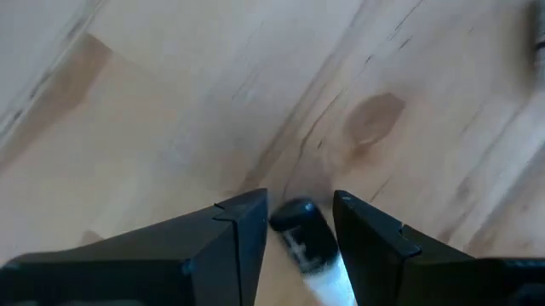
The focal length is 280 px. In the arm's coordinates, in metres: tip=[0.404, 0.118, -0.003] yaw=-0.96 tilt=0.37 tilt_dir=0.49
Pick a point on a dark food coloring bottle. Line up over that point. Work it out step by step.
Dark food coloring bottle: at (300, 235)
Spot straight below the gripper: (305, 200)
Error right in the image ≈ -0.003 m
Error up in the image ≈ -0.014 m
Image right, in the arm's axes = (cos(yaw), sin(yaw)) = (cos(-0.96), sin(-0.96)) = (0.574, -0.819)
Image up, in the arm's axes = (-sin(yaw), cos(yaw)) = (0.819, 0.574)
Move = error right × image right + error up × image up = -0.003 × (0.574, -0.819) + (-0.014) × (0.819, 0.574) = (-0.013, -0.006) m
New position = tip + move = (0.404, 0.118) + (-0.013, -0.006) = (0.391, 0.112) m
Distance to move = √((-0.013)² + (-0.006)²) = 0.014 m
Lined up to begin with (within 0.02 m)? 0.014 < 0.02, so yes
